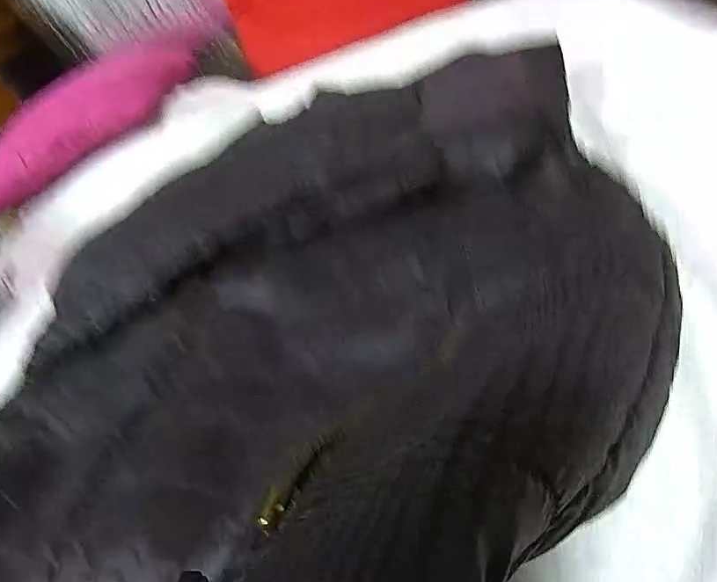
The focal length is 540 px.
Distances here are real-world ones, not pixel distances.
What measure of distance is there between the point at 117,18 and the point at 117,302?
985 mm

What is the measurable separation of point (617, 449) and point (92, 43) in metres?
1.310

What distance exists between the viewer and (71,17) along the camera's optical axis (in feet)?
3.355

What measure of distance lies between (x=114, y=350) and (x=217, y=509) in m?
0.196

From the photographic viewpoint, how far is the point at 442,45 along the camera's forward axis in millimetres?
610

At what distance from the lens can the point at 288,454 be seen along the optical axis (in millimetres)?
223

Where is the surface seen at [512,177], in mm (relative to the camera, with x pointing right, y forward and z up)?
(87, 294, 67)

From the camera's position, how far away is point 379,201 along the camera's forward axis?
12.49 inches

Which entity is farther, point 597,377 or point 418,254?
point 418,254

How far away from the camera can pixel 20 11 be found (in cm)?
98.2

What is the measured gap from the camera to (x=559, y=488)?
0.134m

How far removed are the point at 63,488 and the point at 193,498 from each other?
0.326 feet

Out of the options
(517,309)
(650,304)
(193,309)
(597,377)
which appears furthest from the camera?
(193,309)

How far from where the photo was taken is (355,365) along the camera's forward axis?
0.253 meters

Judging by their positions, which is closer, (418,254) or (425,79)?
(418,254)

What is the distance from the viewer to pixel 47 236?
808 millimetres

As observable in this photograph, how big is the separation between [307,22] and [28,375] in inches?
29.50

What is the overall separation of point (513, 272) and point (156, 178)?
641 millimetres

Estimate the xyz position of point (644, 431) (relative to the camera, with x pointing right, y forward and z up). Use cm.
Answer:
(9.7, 15.9, -3.9)

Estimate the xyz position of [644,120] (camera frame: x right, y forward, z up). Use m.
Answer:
(0.200, 0.327, 0.130)

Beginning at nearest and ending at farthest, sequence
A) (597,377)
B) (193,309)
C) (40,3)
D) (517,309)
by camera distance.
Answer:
1. (597,377)
2. (517,309)
3. (193,309)
4. (40,3)

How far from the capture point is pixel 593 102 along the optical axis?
36.7 cm

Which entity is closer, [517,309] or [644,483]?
[644,483]
